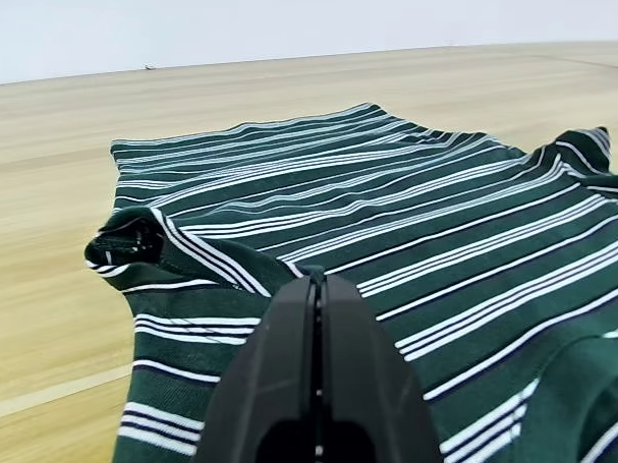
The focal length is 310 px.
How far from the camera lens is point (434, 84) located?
53.1 centimetres

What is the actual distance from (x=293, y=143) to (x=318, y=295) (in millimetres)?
254

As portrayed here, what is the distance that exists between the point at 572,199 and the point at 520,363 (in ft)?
0.546

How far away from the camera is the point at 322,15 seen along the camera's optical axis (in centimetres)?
71.6

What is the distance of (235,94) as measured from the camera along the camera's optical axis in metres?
0.474

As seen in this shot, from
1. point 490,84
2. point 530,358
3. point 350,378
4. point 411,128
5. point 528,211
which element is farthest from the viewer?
point 490,84

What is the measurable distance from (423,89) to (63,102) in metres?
0.528

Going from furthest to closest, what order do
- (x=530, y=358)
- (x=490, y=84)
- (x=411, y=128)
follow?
(x=490, y=84)
(x=411, y=128)
(x=530, y=358)

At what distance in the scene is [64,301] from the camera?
145mm

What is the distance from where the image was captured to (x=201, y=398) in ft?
0.298

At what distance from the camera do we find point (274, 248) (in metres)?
0.168

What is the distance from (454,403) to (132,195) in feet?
0.779

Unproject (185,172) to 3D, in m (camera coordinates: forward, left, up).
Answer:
(0.264, 0.104, 0.049)

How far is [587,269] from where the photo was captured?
0.167m

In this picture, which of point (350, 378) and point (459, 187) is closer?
point (350, 378)

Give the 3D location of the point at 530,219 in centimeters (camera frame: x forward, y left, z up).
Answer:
(20.6, -14.7, 0.8)

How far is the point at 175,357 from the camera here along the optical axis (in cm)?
10.3

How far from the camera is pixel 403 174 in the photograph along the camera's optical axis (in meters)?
0.261

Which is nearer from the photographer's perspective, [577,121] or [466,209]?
[466,209]

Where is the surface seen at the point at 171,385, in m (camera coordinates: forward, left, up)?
(0.095, 0.044, -0.049)

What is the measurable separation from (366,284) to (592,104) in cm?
52.8

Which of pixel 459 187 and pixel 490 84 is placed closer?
pixel 459 187

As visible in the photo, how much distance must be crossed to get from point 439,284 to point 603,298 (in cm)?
7.9
